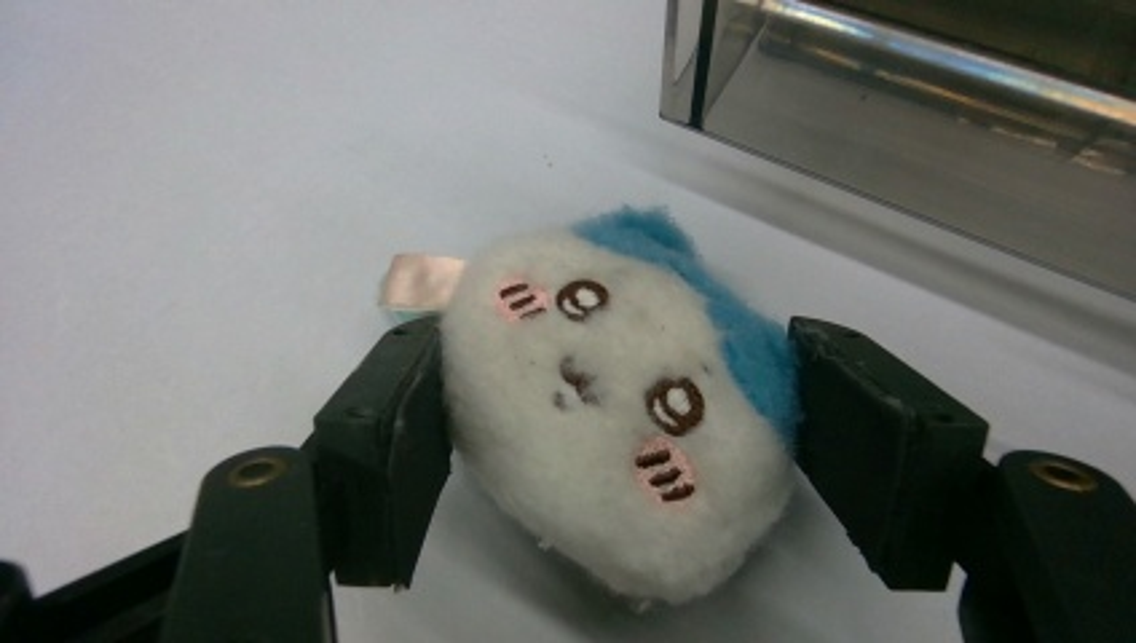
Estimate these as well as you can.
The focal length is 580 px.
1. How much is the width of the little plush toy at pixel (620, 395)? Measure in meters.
0.052 meters
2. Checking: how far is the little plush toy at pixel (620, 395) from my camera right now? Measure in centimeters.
6.9 centimeters
